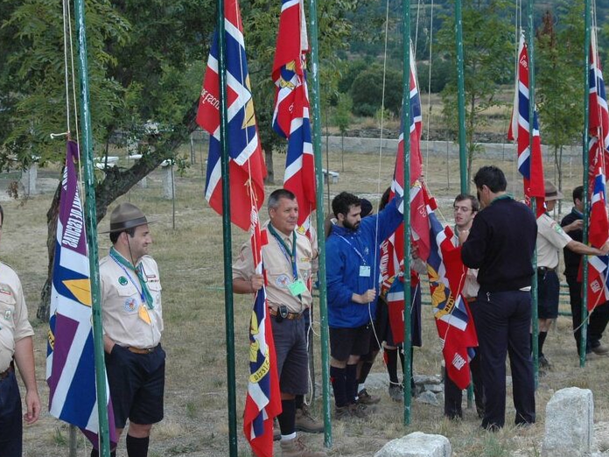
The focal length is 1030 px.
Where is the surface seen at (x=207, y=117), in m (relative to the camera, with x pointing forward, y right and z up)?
(6.88, -0.65, 0.74)

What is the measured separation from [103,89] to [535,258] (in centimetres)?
450

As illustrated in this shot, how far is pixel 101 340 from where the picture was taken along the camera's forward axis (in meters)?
5.47

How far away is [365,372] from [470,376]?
3.34 ft

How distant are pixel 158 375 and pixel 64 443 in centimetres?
230

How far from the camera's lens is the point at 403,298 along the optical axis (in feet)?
29.8

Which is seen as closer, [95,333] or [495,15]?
[95,333]

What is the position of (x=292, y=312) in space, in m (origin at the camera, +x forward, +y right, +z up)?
(7.67, -0.09, -0.63)

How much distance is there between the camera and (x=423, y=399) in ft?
32.6

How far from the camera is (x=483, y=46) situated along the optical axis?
17.0 meters

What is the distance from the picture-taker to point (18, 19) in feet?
34.9

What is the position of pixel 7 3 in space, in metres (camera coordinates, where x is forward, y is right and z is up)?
(12.02, -3.50, 2.66)

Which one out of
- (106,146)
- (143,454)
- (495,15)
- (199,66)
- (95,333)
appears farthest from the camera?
(199,66)

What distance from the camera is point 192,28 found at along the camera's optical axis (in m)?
12.9

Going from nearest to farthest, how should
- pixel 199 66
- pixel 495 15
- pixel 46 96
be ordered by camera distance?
pixel 46 96 → pixel 495 15 → pixel 199 66

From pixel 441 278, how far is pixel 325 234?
3.55ft

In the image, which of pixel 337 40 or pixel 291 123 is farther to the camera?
pixel 337 40

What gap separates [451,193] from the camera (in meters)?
34.0

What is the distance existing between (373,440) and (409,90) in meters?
2.82

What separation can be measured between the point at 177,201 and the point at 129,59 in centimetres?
1773

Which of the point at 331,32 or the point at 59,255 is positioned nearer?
the point at 59,255

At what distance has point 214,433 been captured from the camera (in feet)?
28.7

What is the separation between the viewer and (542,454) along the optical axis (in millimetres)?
7078
